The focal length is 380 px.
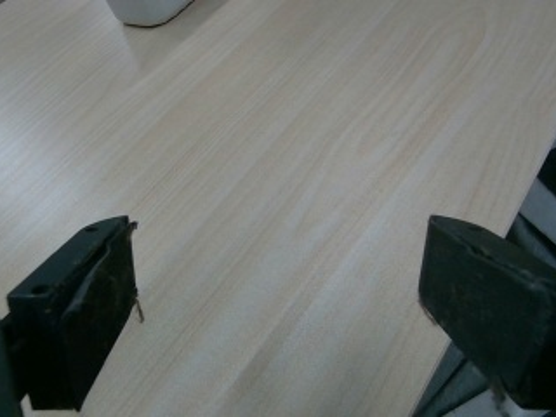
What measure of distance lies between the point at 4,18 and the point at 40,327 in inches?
20.39

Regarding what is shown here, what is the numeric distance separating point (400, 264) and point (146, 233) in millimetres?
116

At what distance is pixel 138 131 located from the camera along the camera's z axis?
231 mm

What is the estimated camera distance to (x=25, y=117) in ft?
0.890

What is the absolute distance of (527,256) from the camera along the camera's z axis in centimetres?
7.8

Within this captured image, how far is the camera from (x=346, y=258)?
0.154 meters

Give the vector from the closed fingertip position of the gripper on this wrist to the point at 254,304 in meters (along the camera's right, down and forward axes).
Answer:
(-0.010, 0.031, 0.036)

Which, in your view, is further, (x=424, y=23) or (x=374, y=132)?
(x=424, y=23)

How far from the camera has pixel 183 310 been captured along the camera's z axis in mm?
154

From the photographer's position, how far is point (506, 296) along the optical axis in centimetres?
7.3

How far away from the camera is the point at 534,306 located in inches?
2.63

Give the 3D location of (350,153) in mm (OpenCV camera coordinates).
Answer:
(34, -26, 186)

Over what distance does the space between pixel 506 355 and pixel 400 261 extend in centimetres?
7.6

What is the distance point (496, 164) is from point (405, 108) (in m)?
0.052

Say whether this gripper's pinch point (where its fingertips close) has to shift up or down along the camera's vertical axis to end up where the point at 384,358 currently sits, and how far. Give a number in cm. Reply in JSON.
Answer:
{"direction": "down", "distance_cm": 4.3}

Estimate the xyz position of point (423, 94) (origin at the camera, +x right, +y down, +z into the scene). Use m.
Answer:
(0.074, -0.058, 0.200)

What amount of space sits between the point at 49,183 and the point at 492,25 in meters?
0.275

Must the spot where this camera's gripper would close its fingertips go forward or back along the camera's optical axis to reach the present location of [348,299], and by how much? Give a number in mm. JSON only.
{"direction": "forward", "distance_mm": 31}

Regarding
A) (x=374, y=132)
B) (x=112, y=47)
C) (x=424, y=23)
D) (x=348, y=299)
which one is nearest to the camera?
(x=348, y=299)

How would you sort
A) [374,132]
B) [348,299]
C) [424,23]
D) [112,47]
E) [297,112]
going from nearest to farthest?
[348,299] → [374,132] → [297,112] → [424,23] → [112,47]

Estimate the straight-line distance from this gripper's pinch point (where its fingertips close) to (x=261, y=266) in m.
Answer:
0.049

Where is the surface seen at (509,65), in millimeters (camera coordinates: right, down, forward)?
(117, -73, 200)

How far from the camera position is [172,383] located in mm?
137

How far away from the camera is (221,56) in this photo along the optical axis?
0.857 feet

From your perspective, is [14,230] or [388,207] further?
[14,230]

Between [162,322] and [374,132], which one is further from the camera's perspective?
[374,132]
